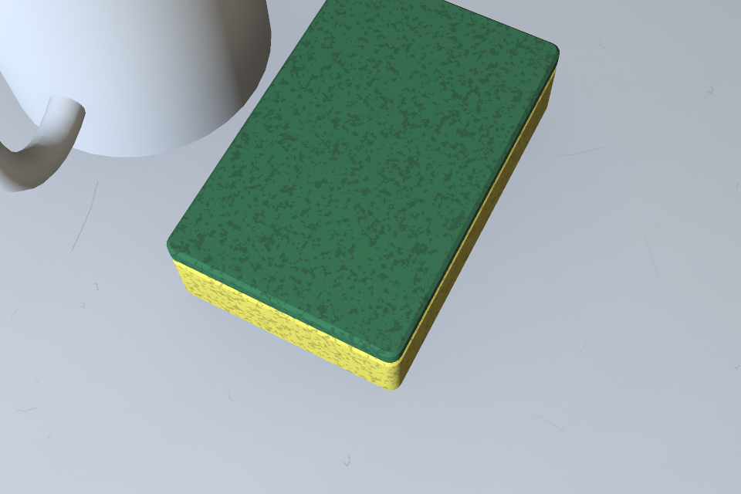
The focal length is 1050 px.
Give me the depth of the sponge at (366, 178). Around 267 mm
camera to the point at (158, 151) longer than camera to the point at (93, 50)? Yes
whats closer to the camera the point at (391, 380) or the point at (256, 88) The point at (391, 380)
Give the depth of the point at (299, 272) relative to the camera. Around 257 mm
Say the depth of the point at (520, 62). Around 281 mm
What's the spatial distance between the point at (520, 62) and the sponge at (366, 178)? Around 54 mm
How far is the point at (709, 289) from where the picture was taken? Around 283 mm
